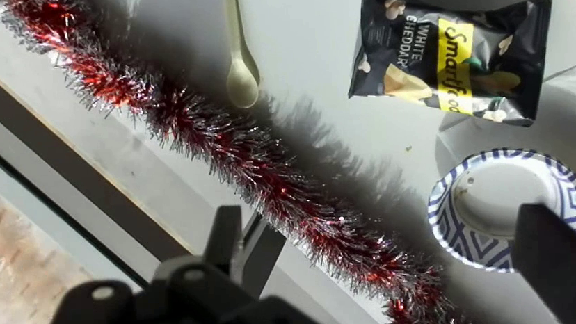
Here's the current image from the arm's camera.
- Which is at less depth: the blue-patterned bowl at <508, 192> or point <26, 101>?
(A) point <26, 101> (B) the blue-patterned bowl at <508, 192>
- (B) the blue-patterned bowl at <508, 192>
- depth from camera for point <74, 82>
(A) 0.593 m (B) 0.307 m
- (A) 0.593 m
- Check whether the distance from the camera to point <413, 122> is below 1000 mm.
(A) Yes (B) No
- (A) Yes
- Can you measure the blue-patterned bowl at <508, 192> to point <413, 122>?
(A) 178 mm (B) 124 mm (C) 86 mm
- (B) 124 mm
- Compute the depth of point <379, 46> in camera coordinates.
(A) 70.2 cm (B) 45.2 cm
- (B) 45.2 cm
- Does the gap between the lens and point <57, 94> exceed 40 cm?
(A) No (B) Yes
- (B) Yes
